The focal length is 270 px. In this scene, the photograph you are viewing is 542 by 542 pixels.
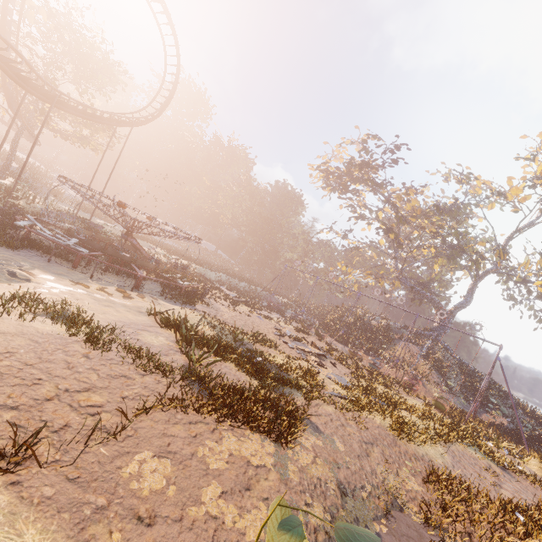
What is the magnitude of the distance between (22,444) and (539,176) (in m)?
51.9

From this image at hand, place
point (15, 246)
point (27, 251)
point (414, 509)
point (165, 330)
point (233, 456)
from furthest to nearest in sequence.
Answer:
1. point (27, 251)
2. point (15, 246)
3. point (165, 330)
4. point (414, 509)
5. point (233, 456)

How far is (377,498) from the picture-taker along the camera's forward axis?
6918mm

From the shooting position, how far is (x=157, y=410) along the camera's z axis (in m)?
6.08

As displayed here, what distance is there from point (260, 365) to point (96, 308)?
6.64 m

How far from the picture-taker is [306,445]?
7.22 meters

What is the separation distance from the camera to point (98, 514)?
3.59 m

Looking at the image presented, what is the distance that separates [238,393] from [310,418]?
106 inches

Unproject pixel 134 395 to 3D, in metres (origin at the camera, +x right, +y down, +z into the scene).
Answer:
(-3.13, 2.86, 6.21)

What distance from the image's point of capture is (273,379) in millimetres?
10539

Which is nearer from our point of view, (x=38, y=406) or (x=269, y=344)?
(x=38, y=406)

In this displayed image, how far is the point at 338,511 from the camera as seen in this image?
589 centimetres

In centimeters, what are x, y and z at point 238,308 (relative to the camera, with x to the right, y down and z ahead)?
(-271, 314, 2255)

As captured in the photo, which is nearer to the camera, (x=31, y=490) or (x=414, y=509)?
(x=31, y=490)

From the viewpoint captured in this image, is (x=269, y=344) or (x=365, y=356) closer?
(x=269, y=344)

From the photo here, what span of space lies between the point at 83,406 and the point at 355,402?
10.5 m

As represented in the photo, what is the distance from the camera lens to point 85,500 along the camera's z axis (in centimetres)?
368

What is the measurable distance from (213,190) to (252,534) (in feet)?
261

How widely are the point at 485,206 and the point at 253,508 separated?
149 feet

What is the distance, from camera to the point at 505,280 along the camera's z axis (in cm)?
4119

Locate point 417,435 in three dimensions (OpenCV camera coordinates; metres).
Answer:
(5.92, 6.64, 10.92)

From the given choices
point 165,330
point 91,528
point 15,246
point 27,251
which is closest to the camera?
point 91,528

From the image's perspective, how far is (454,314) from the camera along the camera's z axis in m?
35.6
